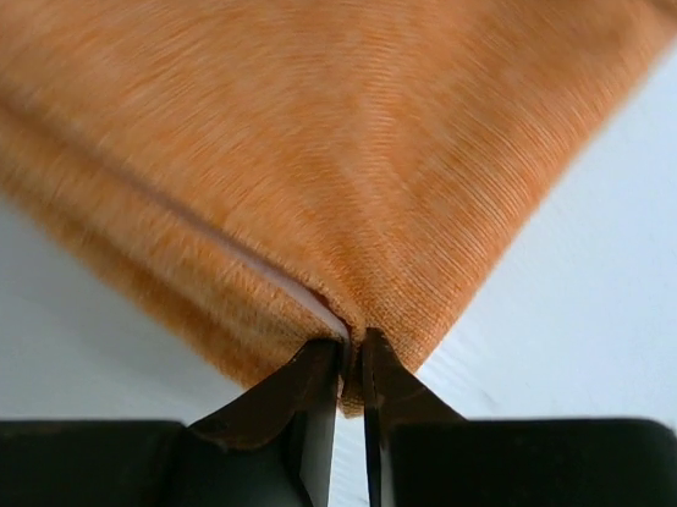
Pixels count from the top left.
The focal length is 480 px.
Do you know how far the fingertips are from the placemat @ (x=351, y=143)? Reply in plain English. 0.059 metres, roughly.
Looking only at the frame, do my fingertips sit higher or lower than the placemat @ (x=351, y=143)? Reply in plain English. The fingertips are lower in the frame.
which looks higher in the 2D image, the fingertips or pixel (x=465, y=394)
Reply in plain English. In the 2D image, the fingertips appear higher than pixel (x=465, y=394).
